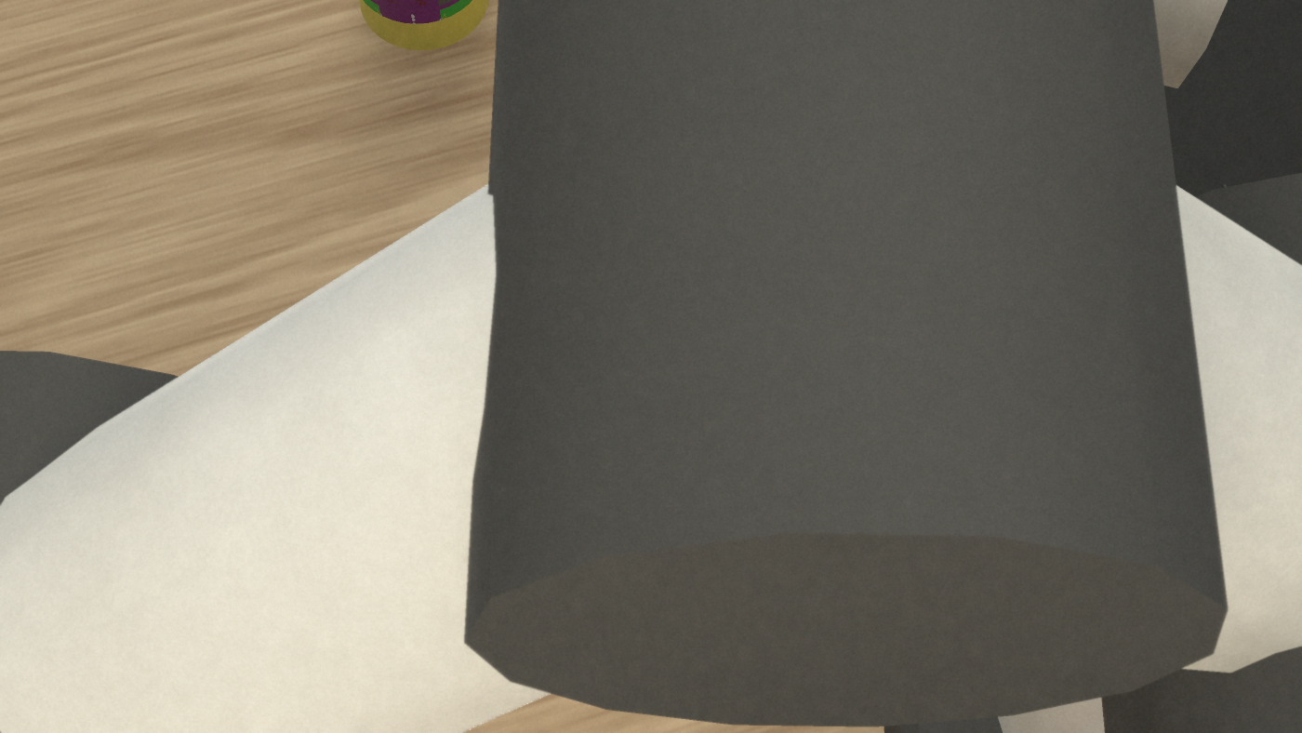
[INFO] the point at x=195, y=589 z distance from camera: 242 millimetres
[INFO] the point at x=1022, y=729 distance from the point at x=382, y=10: 293 millimetres
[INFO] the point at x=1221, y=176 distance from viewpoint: 555 millimetres
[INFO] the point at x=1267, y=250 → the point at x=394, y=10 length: 351 millimetres
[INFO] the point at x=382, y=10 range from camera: 556 millimetres
